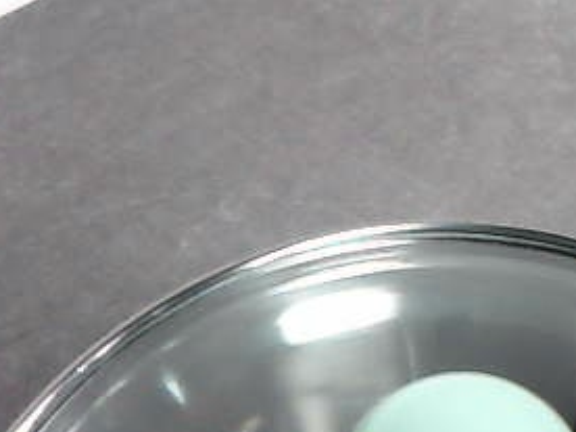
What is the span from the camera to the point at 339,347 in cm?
19.4

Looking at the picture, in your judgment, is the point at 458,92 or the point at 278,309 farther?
the point at 458,92

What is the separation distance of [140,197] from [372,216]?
0.326ft

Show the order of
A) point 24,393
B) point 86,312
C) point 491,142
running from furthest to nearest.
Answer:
point 491,142 > point 86,312 > point 24,393

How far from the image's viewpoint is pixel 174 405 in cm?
18.2

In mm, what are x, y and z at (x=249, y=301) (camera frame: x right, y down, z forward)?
(-7, 17, 191)

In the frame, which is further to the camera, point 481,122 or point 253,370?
point 481,122

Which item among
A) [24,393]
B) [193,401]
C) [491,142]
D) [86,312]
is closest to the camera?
[193,401]

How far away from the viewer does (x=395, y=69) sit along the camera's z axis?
472 mm

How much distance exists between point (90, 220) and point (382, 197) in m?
0.12

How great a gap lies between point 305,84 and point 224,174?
2.80 inches

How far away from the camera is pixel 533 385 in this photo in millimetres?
191

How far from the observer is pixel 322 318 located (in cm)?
19.4

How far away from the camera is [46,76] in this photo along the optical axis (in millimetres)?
489

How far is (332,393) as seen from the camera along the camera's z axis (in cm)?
19.2

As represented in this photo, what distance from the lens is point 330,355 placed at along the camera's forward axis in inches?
7.61

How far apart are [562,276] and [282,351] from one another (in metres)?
0.06

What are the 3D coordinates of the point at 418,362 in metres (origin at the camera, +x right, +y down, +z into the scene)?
(0.027, 0.030, 0.194)

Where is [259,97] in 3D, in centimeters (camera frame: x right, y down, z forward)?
(-1.3, -5.7, 46.6)

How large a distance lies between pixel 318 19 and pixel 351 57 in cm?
3.7

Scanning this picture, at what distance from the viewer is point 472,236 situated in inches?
7.86

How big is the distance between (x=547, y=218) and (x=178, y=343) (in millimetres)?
245

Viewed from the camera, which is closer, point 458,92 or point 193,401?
point 193,401
